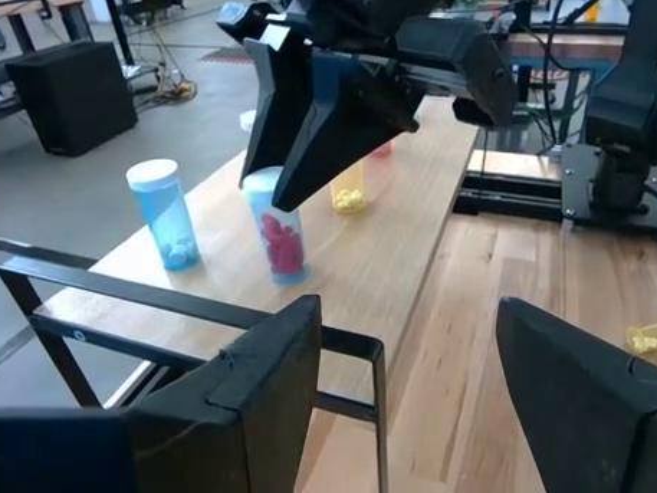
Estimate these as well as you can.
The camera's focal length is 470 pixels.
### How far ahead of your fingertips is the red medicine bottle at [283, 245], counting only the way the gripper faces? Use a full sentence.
The approach depth from the fingertips to the red medicine bottle at [283, 245] is about 129 millimeters.

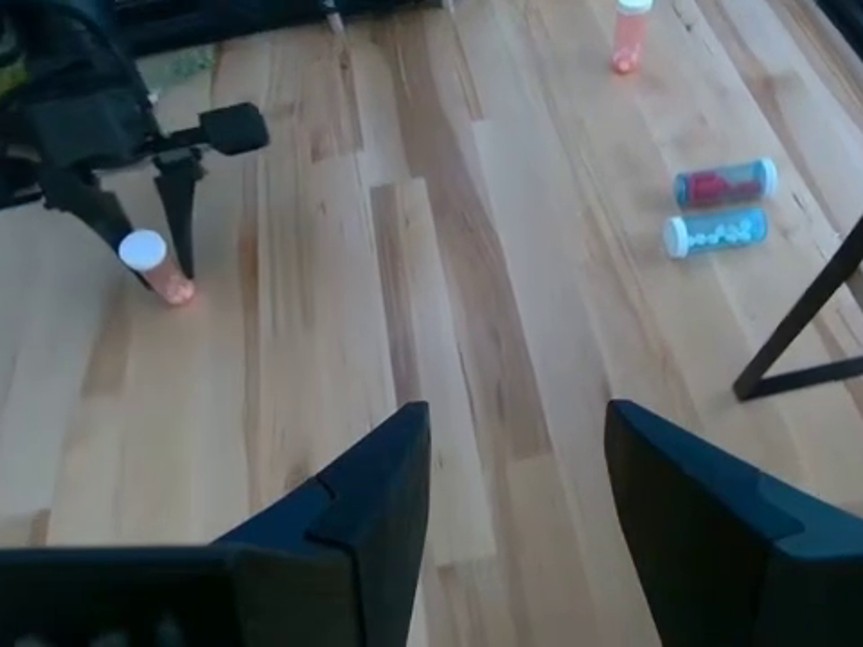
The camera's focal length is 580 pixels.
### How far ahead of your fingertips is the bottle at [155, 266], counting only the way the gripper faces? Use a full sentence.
The approach depth from the fingertips to the bottle at [155, 266] is about 260 millimeters.

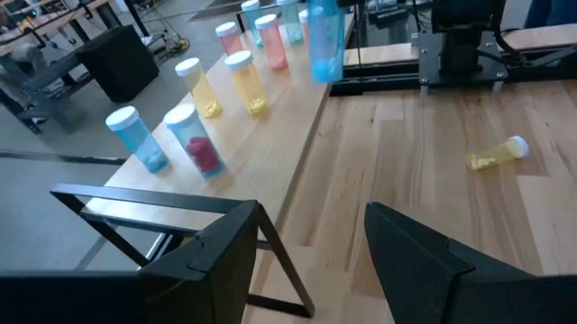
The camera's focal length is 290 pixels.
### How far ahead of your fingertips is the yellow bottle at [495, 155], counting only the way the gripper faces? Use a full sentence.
The approach depth from the fingertips to the yellow bottle at [495, 155] is about 241 millimeters.

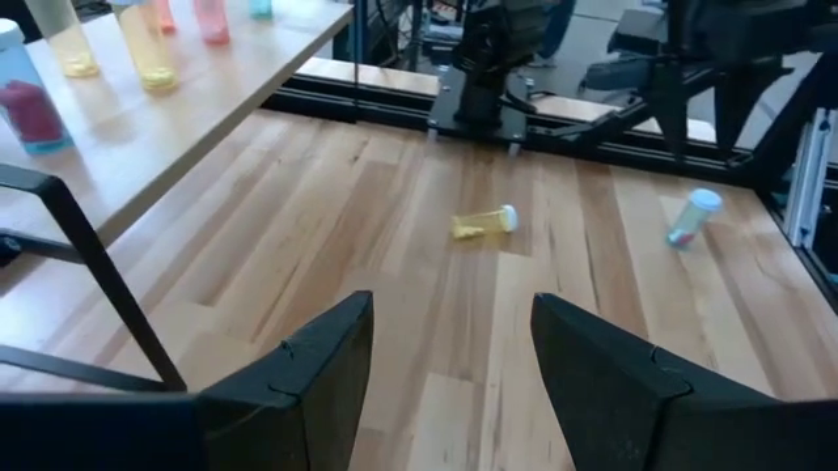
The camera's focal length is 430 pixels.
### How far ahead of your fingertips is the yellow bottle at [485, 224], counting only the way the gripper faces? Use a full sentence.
The approach depth from the fingertips to the yellow bottle at [485, 224] is about 303 millimeters.

